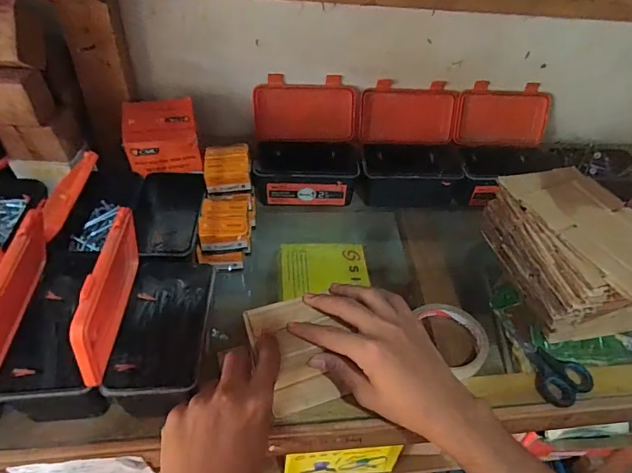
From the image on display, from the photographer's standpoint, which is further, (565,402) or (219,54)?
(219,54)

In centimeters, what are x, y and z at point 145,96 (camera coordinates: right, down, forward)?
(-23.4, -19.5, 64.2)

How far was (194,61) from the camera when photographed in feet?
1.99

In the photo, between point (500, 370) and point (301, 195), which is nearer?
point (301, 195)

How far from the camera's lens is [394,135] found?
67.0 centimetres

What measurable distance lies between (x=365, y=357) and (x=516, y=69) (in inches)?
19.57

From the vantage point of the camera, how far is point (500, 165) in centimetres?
67.4

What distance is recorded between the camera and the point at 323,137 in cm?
66.7

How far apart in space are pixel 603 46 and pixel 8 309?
2.547 feet

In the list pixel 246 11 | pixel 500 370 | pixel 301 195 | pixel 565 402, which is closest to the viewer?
pixel 565 402

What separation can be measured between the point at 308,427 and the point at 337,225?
0.46 m

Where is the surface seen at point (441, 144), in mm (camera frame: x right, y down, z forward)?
(187, -137, 656)

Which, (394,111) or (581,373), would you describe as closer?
(581,373)

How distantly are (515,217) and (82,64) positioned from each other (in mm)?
552

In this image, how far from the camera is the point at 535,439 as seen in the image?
61.1 centimetres

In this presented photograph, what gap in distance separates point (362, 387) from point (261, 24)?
455 mm

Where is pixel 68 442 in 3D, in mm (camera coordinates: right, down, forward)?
(-219, 183, 417)

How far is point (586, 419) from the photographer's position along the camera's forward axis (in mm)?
454

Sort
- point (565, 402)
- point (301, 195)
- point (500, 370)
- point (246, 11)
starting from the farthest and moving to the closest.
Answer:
1. point (500, 370)
2. point (301, 195)
3. point (246, 11)
4. point (565, 402)

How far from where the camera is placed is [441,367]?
1.254 ft

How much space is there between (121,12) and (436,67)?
0.41 meters

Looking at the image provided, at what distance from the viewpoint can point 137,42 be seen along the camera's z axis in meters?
0.59

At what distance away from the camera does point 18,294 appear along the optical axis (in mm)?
425
